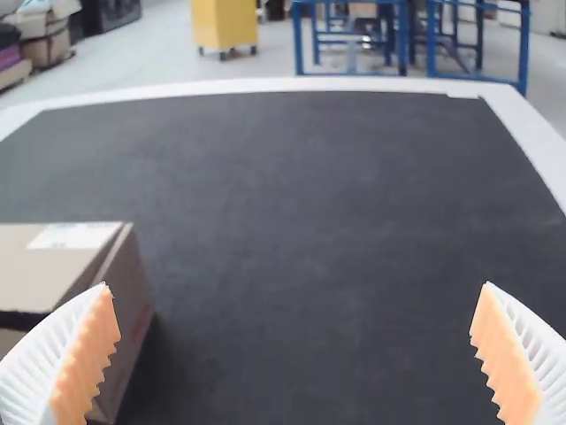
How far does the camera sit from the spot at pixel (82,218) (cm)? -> 55
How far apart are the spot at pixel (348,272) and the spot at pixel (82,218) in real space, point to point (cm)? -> 33
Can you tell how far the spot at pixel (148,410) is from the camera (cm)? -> 30
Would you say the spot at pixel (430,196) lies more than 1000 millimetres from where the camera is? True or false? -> false
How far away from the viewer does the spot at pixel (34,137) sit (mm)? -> 867
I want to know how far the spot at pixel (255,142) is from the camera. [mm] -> 714
